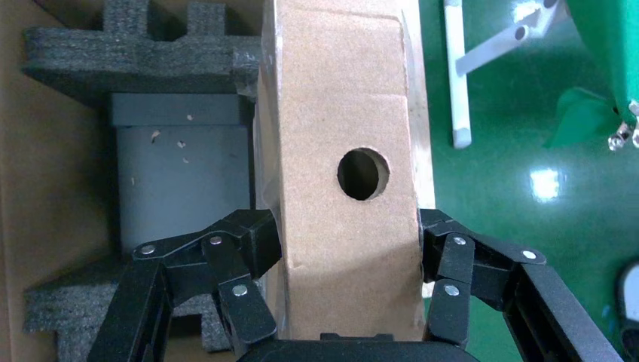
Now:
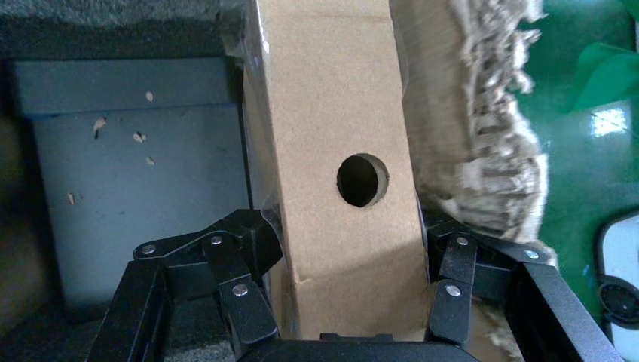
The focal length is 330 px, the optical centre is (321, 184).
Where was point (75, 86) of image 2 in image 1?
[144, 109]
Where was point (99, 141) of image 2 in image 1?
[154, 145]
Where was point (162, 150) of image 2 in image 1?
[194, 154]
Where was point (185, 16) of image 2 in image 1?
[210, 73]
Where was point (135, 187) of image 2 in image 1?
[174, 177]
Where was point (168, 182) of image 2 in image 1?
[196, 176]
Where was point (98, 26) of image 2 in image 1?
[161, 76]
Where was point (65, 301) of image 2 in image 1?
[121, 249]
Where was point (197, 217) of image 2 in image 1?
[212, 203]
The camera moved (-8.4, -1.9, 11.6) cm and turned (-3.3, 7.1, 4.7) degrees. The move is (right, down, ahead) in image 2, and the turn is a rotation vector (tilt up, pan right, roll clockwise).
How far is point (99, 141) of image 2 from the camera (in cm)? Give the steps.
Match in image 1: (154, 145)
Lens distortion: small
Corrected for the turn = (154, 145) rotated by (3.3, -7.1, -4.7) degrees = (94, 139)
Shift in x = 94 − 99 = -5 px, too small to triangulate
Estimated depth ≈ 29.8 cm
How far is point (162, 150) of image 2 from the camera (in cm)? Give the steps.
Match in image 1: (194, 154)
Lens distortion: small
Corrected for the turn = (194, 154) rotated by (3.3, -7.1, -4.7) degrees = (140, 145)
Shift in x = 140 − 162 = -22 px
Pixels from centre = 140 − 321 = -181 px
Depth = (focal length × move right − pixels from centre × move ahead) / shift = (330 × (-8.4) − (-181) × 11.6) / (-22) = (-2772 − (-2099.6)) / (-22) = -672.4 / (-22) = 30.6 cm
